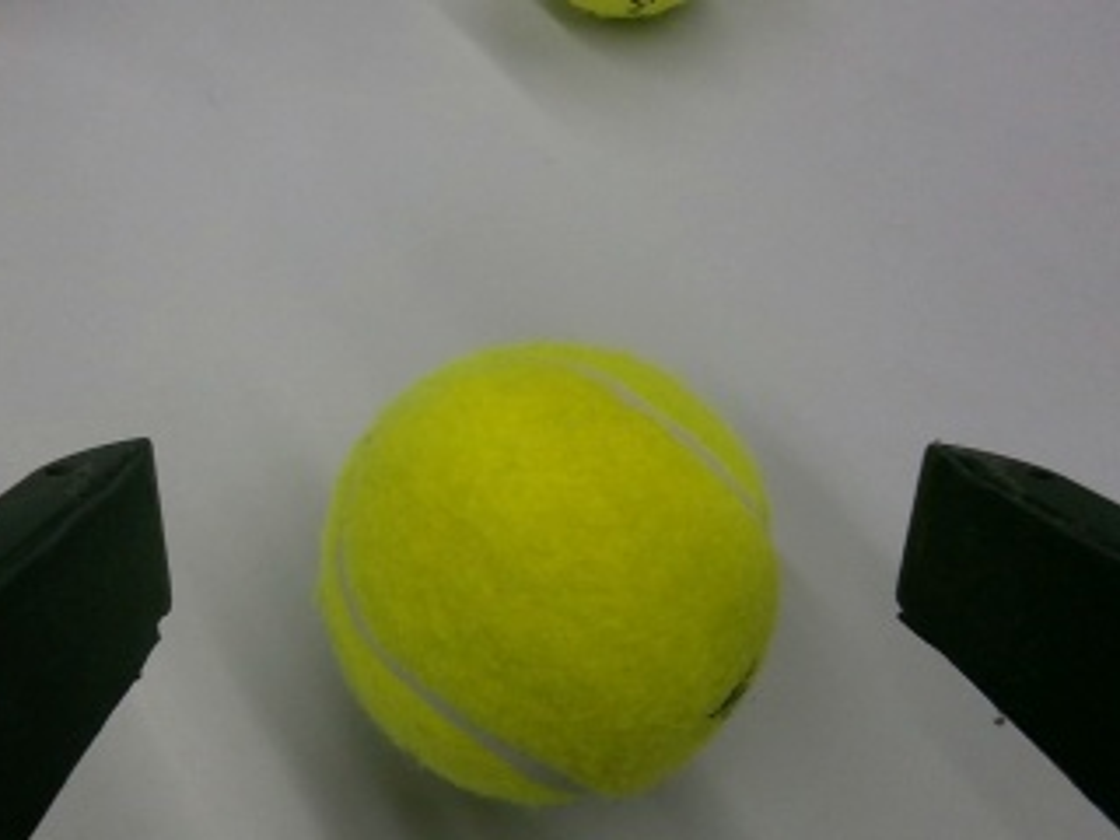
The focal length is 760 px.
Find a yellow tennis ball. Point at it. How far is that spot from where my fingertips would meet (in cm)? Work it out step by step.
Where the fingertips would meet: at (527, 463), depth ≈ 11.2 cm
Yellow tennis ball: at (547, 565), depth ≈ 8.5 cm
Forward = object depth − fingertip depth = 8.5 − 11.2 = -2.7 cm
Right of the fingertips ≈ 0.0 cm
Down from the fingertips ≈ 1.0 cm
Straight-line distance = √(forward² + right² + down²) = √((-2.7)² + 0.0² + 1.0²) = 2.9 cm
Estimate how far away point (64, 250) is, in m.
0.18
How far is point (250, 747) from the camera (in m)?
0.14
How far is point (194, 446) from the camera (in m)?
0.16
